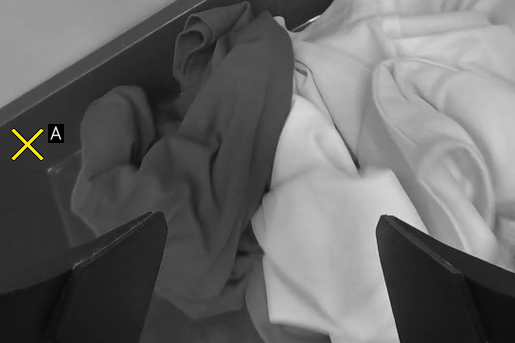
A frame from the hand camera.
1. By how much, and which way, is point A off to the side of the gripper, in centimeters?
19.8 left
